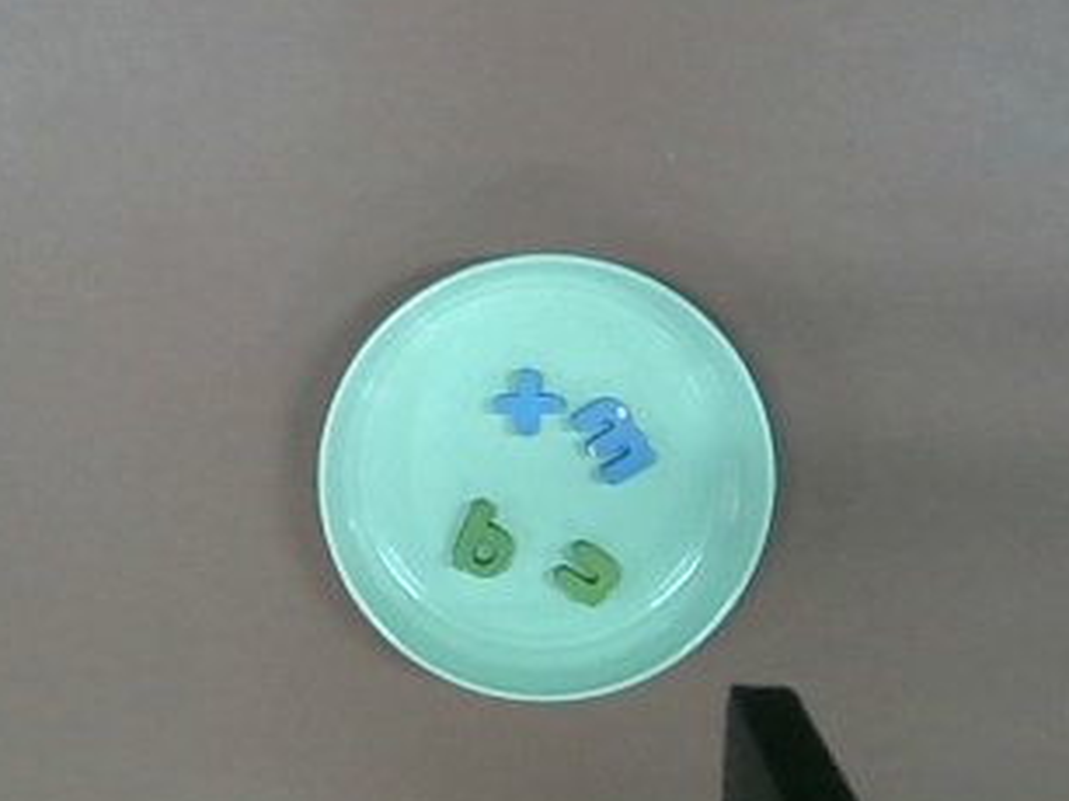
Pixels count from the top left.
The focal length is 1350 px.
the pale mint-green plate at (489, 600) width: 19.9 cm.
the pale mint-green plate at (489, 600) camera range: 61.8 cm.
